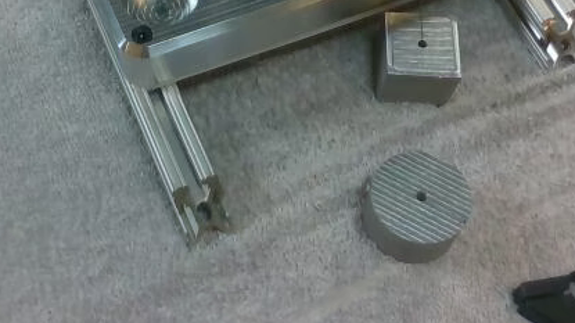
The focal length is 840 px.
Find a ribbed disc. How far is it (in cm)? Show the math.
Pixel: (417, 204)
Opposite edges: (364, 182), (462, 231)
Apparent span = √((462 − 364)² + (231 − 182)²) = 110 px
Physical span ≈ 5.1 cm
Distance = focal length × physical span ÷ apparent span = 840 × 5.1 ÷ 110 = 38.9 cm
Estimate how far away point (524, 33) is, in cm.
48.2
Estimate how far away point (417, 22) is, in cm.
45.4
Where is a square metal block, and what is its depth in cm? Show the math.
Pixel: (417, 58)
Opposite edges: (418, 13), (418, 101)
Apparent span = 101 − 13 = 88 px
Physical span ≈ 4.8 cm
Distance = focal length × physical span ÷ apparent span = 840 × 4.8 ÷ 88 = 45.8 cm
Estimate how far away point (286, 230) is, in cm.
42.9
